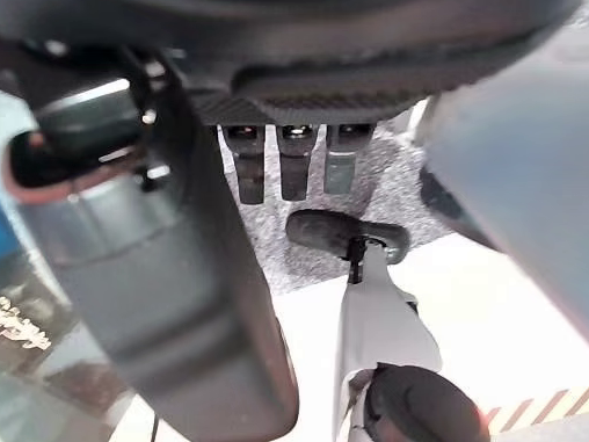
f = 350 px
Find the depth of the spot at (400, 195). Use millimetres.
It's roughly 592 mm from the lens.
From where this photo was taken, how far away is the spot at (399, 236) in millimetres?
Roughly 594 mm.
Find the depth of the spot at (200, 319). Use millimetres.
That's 68 mm.
does the spot at (366, 383) sit closer to the lens than the spot at (351, 247) does
Yes
What's the camera's distance to the spot at (515, 67) in millimetres?
Roughly 165 mm.
How far into the scene is the spot at (19, 160), counting from the camera in millimetres?
Approximately 55 mm.
How far is it from the spot at (19, 160) over to the spot at (515, 67) in millimetres?
Estimated: 190 mm.
need distance the spot at (200, 319) to the spot at (351, 247)
Use millimetres.
~517 mm
